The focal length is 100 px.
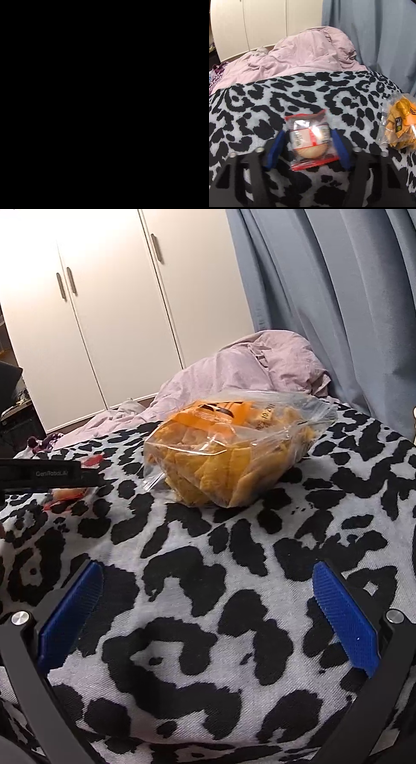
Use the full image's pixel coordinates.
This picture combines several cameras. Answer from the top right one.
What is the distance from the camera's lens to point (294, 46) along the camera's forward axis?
59.7 centimetres

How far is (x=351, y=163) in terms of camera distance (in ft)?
0.202

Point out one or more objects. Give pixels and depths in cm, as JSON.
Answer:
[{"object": "round bun", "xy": [310, 140], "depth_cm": 10.8}, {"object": "pink duvet", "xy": [301, 52], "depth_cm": 58.8}, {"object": "leopard-print blanket", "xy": [245, 111], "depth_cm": 13.8}]

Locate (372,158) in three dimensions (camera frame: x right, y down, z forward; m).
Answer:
(0.051, 0.046, 0.062)

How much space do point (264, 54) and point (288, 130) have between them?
786 millimetres

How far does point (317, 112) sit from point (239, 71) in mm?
622

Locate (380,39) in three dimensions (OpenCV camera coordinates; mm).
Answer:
(401, -375, 377)

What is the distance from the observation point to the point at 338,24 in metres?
0.793

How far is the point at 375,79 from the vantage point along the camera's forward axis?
23.3cm

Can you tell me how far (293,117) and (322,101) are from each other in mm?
62

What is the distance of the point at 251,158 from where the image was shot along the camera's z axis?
0.189ft

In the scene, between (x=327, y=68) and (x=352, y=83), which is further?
(x=327, y=68)

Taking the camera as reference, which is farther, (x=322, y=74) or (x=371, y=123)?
(x=322, y=74)

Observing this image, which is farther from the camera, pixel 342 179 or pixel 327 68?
pixel 327 68

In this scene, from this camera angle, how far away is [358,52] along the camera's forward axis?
2.115ft

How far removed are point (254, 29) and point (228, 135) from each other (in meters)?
1.094

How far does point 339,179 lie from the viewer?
0.089m

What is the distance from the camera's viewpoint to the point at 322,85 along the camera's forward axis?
0.195 metres
